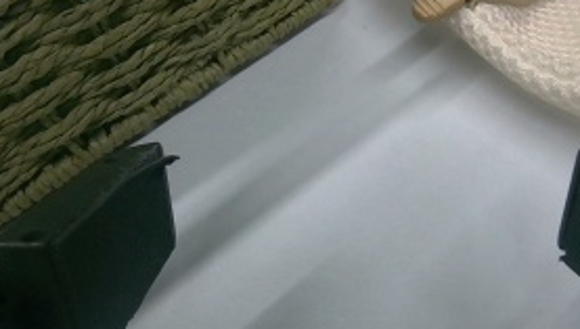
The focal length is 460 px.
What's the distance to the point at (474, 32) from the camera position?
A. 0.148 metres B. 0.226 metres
A
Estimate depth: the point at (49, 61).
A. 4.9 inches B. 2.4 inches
A
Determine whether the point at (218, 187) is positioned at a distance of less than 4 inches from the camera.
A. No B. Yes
A
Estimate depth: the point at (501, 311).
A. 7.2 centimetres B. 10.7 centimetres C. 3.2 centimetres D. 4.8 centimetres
B
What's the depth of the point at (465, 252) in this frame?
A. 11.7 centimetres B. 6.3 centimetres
A
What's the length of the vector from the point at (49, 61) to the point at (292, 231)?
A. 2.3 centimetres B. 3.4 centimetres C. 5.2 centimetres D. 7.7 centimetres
D
